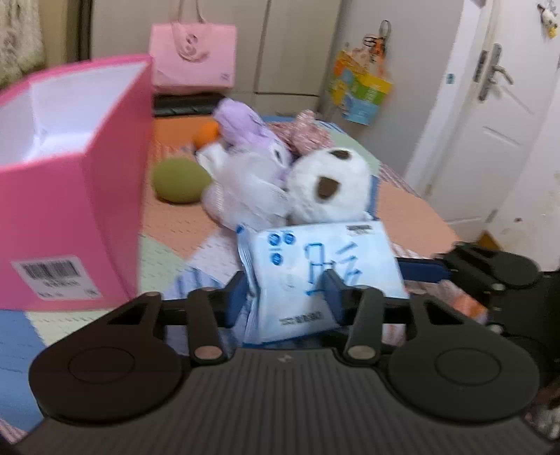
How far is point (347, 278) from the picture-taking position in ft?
0.542

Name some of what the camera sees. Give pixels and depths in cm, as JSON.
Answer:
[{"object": "white plush", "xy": [349, 189], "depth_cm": 19.5}, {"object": "open pink box", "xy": [67, 195], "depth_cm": 7.8}, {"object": "white door", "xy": [490, 115], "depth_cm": 68.4}, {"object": "orange ball", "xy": [207, 134], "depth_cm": 27.4}, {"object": "green ball", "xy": [180, 180], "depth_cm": 21.0}]

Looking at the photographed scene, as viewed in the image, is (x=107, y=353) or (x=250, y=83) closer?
(x=107, y=353)

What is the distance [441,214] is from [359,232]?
3.389 ft

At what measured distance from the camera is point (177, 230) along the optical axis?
0.202m

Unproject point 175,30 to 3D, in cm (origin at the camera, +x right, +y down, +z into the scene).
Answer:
(-37.9, -65.5, 69.6)

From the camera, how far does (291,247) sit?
0.544 feet

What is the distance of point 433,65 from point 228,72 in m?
0.691

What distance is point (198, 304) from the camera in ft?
0.298

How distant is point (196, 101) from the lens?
2.690 ft

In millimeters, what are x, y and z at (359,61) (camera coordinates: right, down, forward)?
(278, -561, 798)

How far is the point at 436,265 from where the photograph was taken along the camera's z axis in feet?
0.562

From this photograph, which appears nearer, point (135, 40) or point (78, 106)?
point (78, 106)

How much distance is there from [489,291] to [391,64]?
2.959ft

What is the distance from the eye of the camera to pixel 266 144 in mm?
238

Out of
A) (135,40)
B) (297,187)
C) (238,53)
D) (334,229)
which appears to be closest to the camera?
(334,229)

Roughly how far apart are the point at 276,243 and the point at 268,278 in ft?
0.076

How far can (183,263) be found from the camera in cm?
18.0
